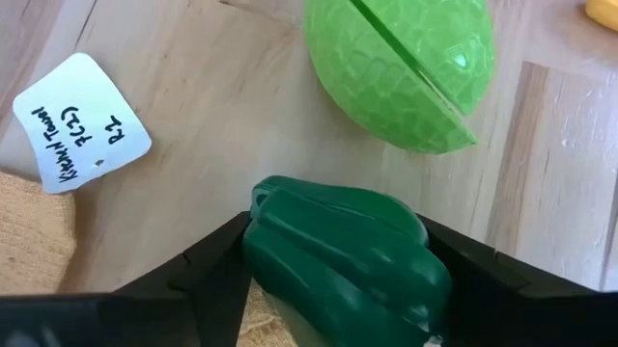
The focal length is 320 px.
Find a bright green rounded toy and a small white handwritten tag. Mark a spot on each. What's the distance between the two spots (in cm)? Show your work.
Bright green rounded toy: pixel (401, 67), depth ≈ 7.3 cm
Small white handwritten tag: pixel (82, 120), depth ≈ 11.2 cm
Difference in the image plane ≈ 10.3 cm
Depth difference = 11.2 - 7.3 = 3.9 cm
Total distance = sqrt(difference in the image plane^2 + depth difference^2) = sqrt(10.3^2 + 3.9^2) = 11.0 cm
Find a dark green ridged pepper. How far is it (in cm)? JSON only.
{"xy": [338, 255], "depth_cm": 7.4}
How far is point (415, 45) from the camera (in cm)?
7.2
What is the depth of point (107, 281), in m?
0.106
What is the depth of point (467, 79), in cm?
7.6
